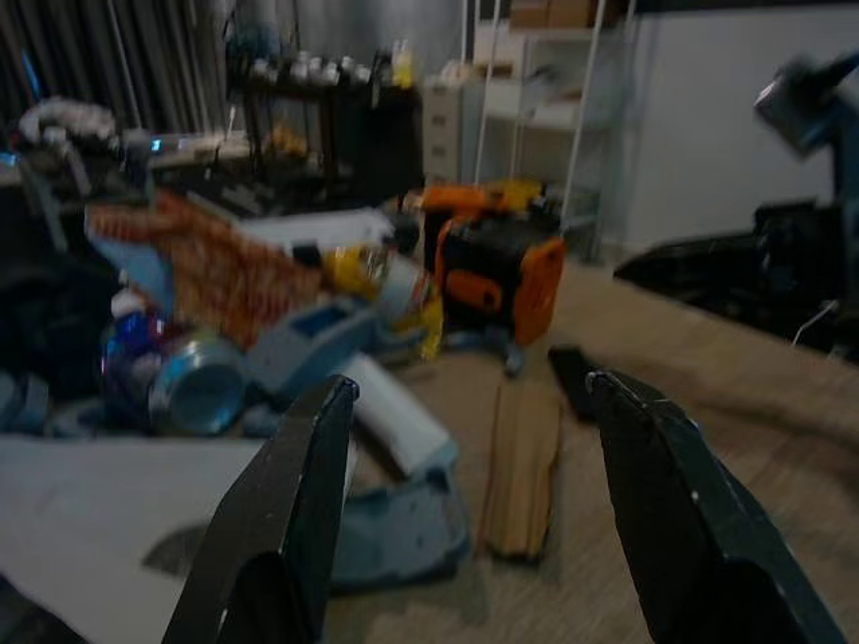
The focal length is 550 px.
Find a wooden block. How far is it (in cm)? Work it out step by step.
Position in the image: (524, 464)
Edge pixels: (489, 463), (554, 470)
Span in pixels = sqrt((554 - 489)^2 + (470 - 463)^2) = 65 px
Real span: about 3.7 cm
Depth = focal length * real span / span in pixels = 550 * 3.7 / 65 = 31.3 cm
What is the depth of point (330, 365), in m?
0.37
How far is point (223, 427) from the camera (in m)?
0.34
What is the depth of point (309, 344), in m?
0.37
